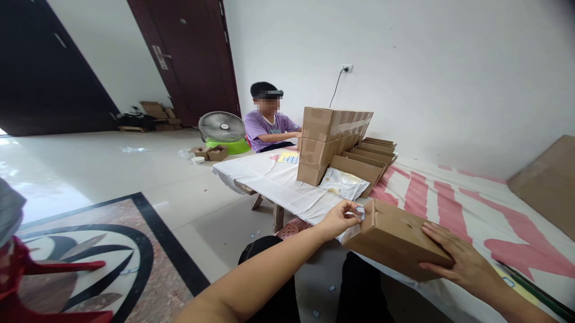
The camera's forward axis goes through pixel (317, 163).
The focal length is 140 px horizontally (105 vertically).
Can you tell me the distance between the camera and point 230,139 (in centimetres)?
196.4

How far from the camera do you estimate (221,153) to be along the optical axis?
5.504ft

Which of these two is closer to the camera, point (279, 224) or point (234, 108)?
point (279, 224)

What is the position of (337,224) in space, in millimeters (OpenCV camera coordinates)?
(42, 171, 299)

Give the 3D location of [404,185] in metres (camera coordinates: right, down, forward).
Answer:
(0.485, 0.157, 0.777)

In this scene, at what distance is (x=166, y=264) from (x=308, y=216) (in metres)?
0.859

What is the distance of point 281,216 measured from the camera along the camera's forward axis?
83.8 centimetres

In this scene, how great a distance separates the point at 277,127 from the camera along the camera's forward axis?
1264mm

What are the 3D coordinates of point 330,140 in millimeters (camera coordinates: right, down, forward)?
(51, -116, 530)

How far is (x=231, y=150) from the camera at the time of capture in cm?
194.7

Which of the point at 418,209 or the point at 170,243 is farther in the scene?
the point at 170,243

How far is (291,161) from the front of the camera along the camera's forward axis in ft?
2.917

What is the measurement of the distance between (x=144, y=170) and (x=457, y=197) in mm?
3040

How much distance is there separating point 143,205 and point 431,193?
1932 millimetres

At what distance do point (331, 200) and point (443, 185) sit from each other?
72.6cm

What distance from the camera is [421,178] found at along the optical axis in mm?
894

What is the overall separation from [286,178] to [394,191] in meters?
0.541

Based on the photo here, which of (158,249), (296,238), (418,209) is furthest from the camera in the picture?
(158,249)

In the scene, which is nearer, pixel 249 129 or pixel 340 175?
pixel 340 175

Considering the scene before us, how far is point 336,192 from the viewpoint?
0.603 meters

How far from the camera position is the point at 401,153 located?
127.8cm

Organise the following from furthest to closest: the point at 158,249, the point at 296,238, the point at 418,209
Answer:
the point at 158,249 > the point at 418,209 > the point at 296,238

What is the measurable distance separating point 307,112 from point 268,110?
2.511ft
